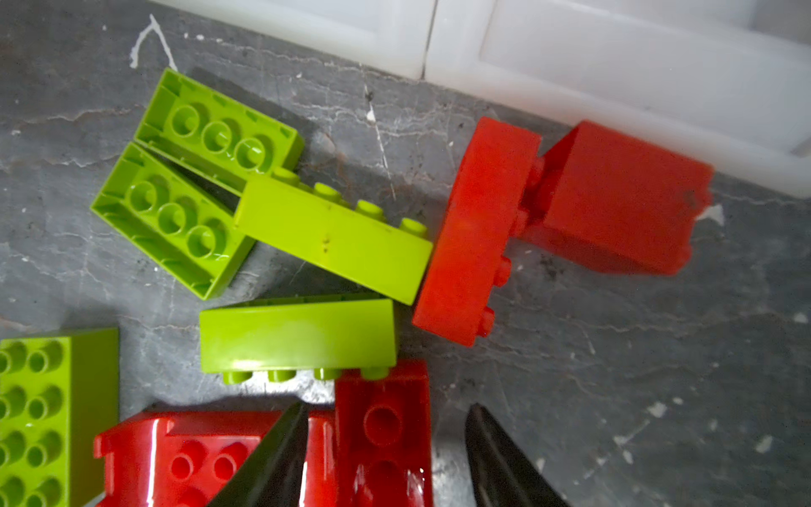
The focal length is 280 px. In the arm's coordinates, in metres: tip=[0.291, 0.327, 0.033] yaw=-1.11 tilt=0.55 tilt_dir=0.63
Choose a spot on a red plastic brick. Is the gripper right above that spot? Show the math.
Red plastic brick: pixel (381, 409)
Going straight down, the gripper lands at: (387, 415)
Error right in the picture ≈ -0.002 m
Error up in the picture ≈ 0.002 m
Picture right, in the arm's axes = (cos(yaw), sin(yaw)) = (cos(-1.11), sin(-1.11)) = (0.445, -0.896)
Picture up, in the arm's axes = (-sin(yaw), cos(yaw)) = (0.896, 0.445)
Move = error right × picture right + error up × picture up = -0.002 × (0.445, -0.896) + 0.002 × (0.896, 0.445) = (0.001, 0.003) m
Target = tip + move = (0.291, 0.327) + (0.001, 0.003) = (0.292, 0.330) m
Length of the move = √(0.001² + 0.003²) = 0.003 m
Lined up (within 0.02 m)? 0.003 < 0.02, so yes
